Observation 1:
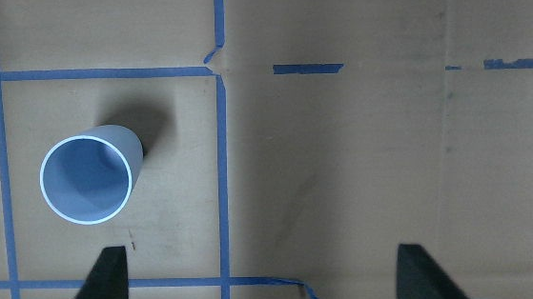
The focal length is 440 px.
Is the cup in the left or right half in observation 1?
Left

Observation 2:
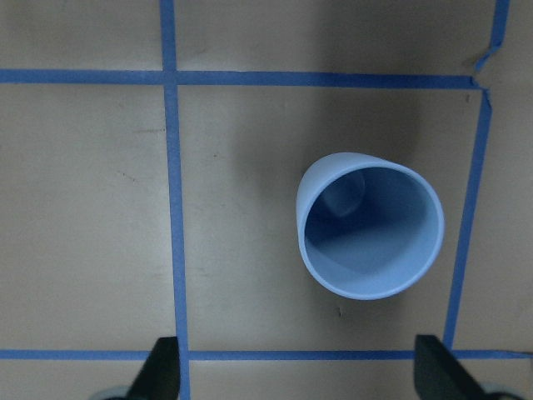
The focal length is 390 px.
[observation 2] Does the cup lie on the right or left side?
Right

